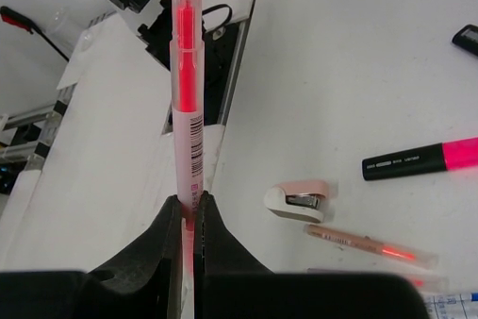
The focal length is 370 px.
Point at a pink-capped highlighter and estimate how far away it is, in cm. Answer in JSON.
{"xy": [459, 154], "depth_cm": 32.5}
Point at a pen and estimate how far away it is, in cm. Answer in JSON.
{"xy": [389, 250], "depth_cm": 33.4}
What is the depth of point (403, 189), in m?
0.36
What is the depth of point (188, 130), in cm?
11.9
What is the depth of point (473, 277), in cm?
29.4
